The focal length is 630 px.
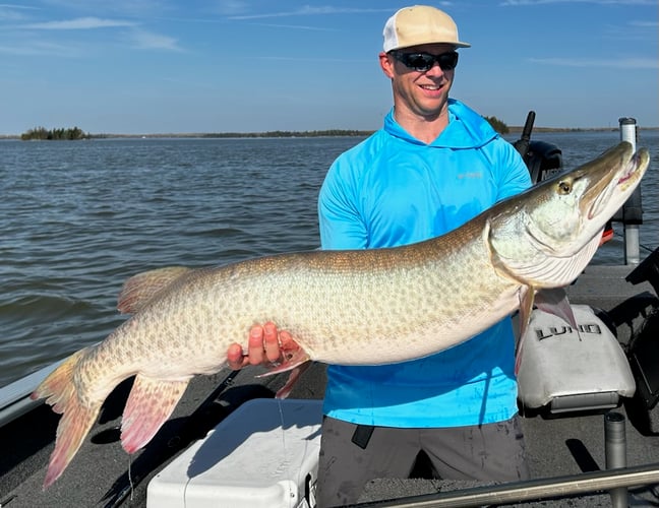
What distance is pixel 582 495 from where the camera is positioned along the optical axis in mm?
2438

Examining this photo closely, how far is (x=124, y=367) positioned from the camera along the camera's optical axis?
2.71 metres

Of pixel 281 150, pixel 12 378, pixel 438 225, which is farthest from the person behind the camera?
pixel 281 150

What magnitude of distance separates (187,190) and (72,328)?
1485 centimetres

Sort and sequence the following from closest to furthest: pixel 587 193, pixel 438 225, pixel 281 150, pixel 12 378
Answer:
pixel 587 193, pixel 438 225, pixel 12 378, pixel 281 150

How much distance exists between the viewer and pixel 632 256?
20.9 ft

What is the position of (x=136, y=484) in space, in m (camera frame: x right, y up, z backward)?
(-1.03, -1.23, -3.37)

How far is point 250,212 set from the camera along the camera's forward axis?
18141 millimetres

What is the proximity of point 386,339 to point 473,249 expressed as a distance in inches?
18.7

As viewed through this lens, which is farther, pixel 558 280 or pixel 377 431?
pixel 377 431

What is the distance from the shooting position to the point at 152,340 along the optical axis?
2.66 meters

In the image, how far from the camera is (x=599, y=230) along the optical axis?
7.25 ft

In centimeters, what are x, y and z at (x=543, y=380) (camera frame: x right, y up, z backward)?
(137, -81, -406)

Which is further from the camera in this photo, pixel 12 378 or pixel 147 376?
pixel 12 378

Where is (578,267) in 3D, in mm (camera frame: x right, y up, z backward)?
(900, -50, -2291)

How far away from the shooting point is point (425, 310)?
2.37 metres

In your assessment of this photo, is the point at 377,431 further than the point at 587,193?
Yes

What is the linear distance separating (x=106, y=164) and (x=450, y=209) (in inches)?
1587

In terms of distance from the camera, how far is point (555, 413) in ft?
13.6

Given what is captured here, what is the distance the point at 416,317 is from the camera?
7.82 feet

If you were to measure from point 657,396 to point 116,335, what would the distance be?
3.34 m

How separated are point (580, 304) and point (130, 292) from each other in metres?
3.69

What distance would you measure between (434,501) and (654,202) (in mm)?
15235
